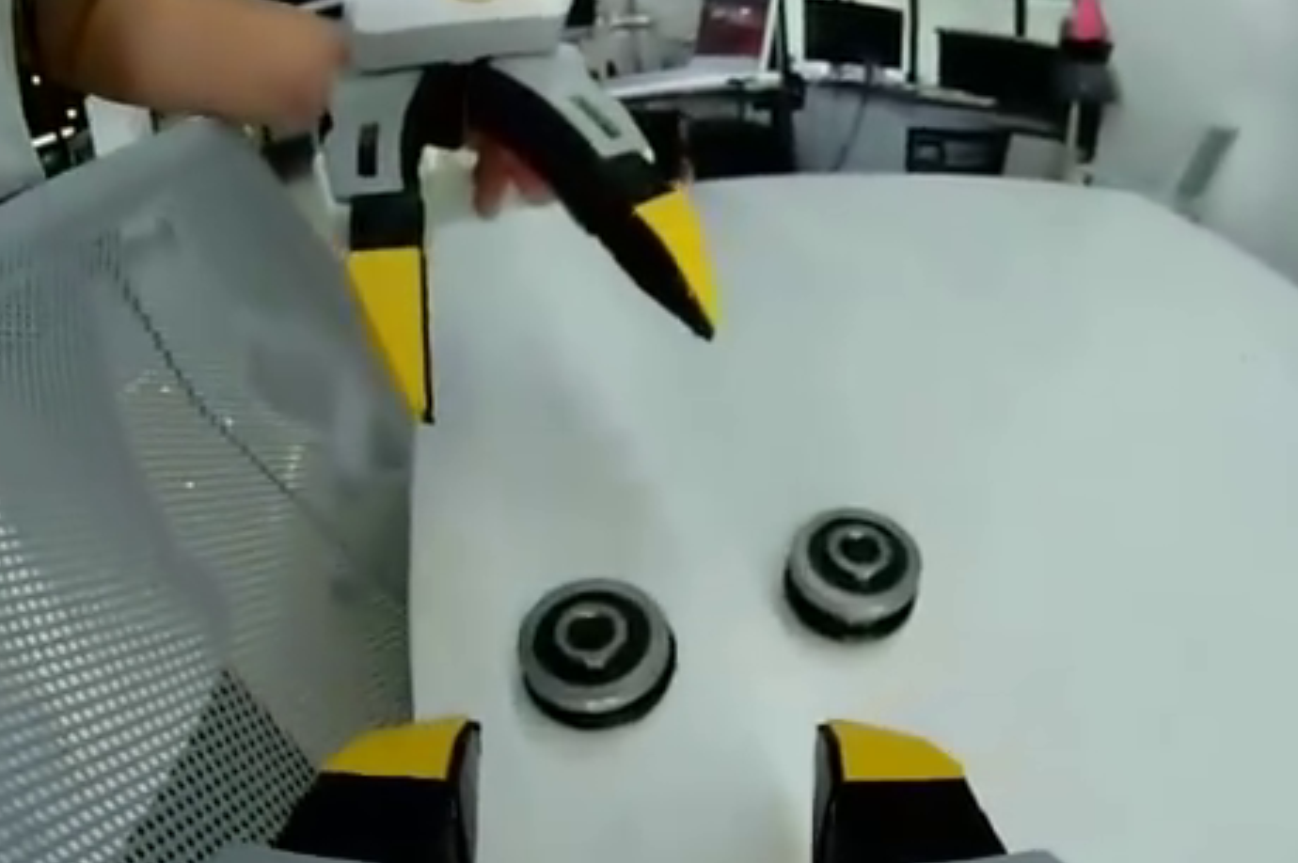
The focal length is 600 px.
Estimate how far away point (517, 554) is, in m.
0.203
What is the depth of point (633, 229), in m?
0.181
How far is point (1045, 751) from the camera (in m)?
0.125
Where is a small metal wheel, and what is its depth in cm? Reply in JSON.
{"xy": [596, 647], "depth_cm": 15.0}
